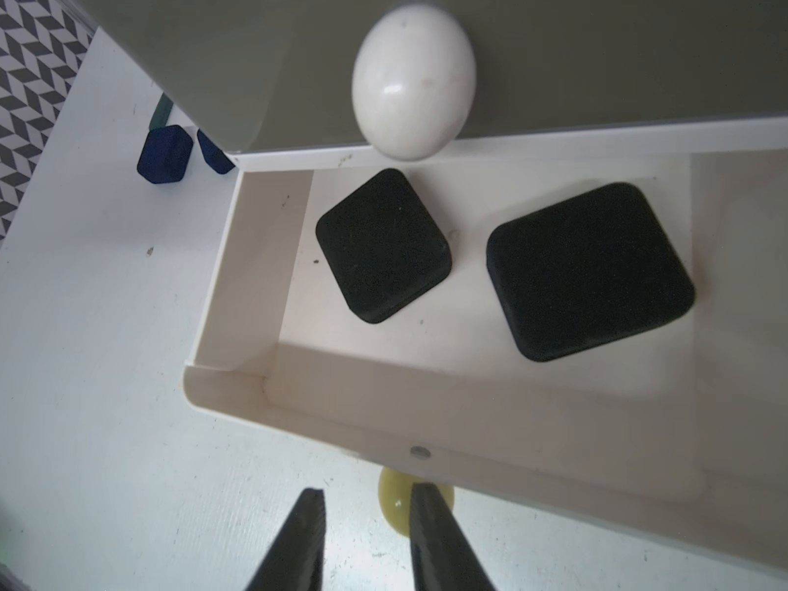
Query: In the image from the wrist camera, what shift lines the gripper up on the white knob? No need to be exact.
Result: Right 0.01 m, up 0.10 m.
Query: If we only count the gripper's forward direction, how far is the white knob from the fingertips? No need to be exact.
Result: 0.02 m.
